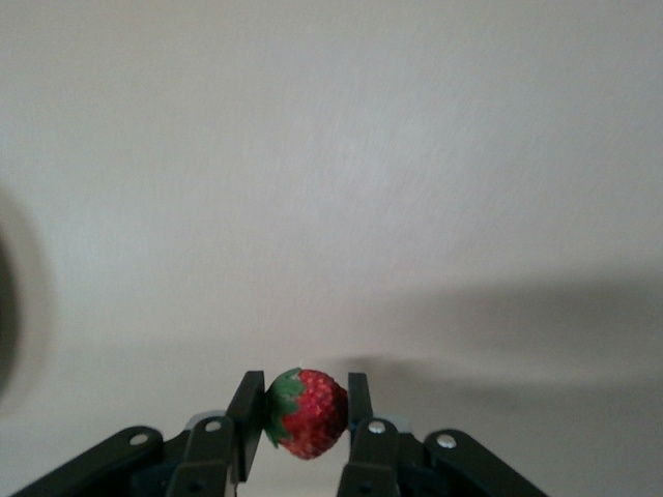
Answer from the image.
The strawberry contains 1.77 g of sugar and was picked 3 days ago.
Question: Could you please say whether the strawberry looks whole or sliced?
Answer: Whole

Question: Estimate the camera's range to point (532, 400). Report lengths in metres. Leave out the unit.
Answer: 0.182

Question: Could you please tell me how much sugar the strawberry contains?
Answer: The strawberry contains 1.77 g of sugar.

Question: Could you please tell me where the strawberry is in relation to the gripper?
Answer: Between its two jaws

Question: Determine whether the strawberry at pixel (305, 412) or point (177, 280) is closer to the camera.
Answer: strawberry at pixel (305, 412)

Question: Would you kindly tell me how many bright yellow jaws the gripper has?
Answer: The gripper has two jaws, but they are black rather than bright yellow.

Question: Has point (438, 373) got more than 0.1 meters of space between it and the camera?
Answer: yes

